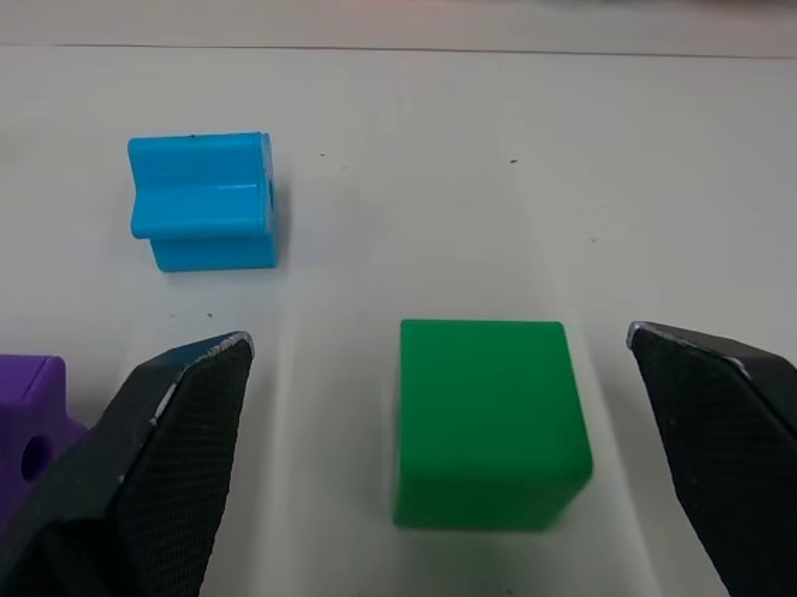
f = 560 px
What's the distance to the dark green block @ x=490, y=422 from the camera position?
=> Roughly 8.5 centimetres.
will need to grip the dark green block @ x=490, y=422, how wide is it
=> Close to 2.9 centimetres.
